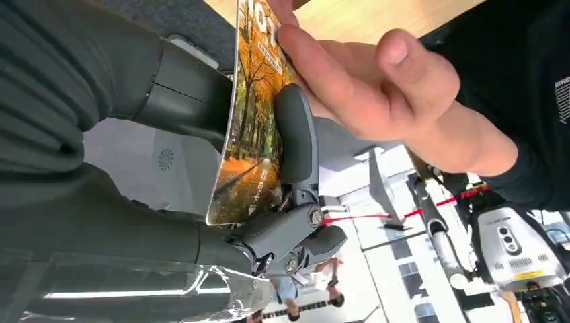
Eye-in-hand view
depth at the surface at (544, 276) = 1.31 metres
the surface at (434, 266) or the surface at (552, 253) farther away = the surface at (434, 266)
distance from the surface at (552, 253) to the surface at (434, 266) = 4.04 metres
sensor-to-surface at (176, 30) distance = 1.24 metres
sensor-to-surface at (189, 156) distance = 1.17 metres
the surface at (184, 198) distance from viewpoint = 1.11 metres
